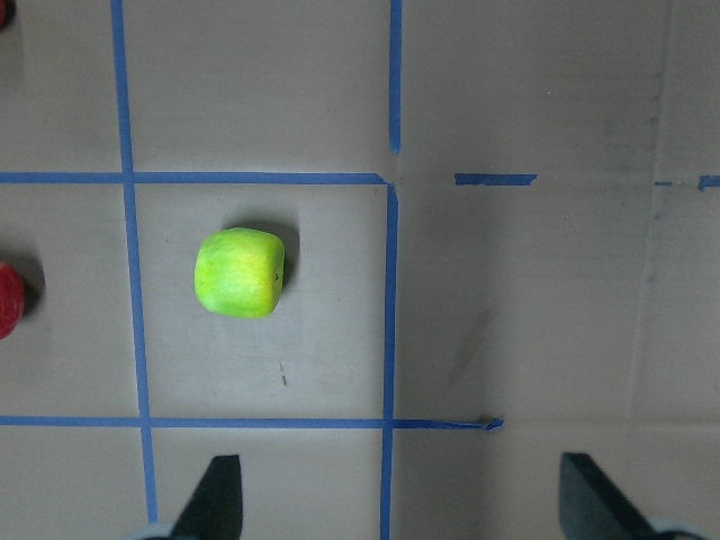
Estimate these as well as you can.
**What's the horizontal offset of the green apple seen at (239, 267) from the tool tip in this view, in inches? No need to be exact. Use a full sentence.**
The lateral shift required before the jaws line up with the green apple seen at (239, 267) is 4in left.

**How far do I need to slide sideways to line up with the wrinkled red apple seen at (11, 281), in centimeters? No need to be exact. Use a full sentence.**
To line the gripper up with the wrinkled red apple seen at (11, 281), it needs to move 32cm left.

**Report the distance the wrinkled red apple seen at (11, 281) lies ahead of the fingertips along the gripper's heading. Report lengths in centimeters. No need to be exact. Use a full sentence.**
The remaining forward travel before the fingers are even with the wrinkled red apple seen at (11, 281) is 30cm.

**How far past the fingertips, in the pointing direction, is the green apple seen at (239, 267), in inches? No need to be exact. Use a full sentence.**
Ignoring sideways offset, the green apple seen at (239, 267) is ahead of the fingertips along the gripper's pointing direction by 10in.

